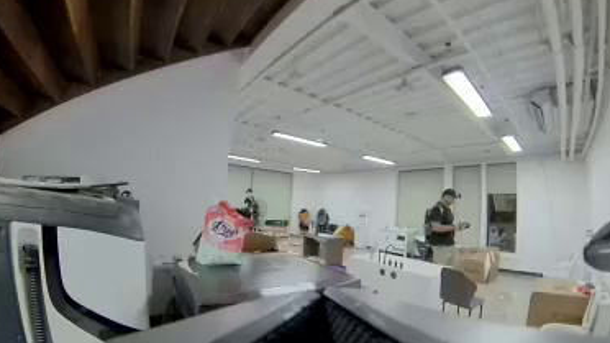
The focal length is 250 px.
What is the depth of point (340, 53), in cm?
229.3
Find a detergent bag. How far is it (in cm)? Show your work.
Pixel: (225, 230)
Opposite edges: (204, 230), (244, 240)
Size in the image = sqrt((244 - 204)^2 + (240 - 230)^2) = 41 px
Physical size ≈ 16.5 cm
Depth = focal length * physical size / size in the image = 250 * 16.5 / 41 = 100.6 cm
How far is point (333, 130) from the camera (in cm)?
460.0
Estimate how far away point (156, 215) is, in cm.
165.2
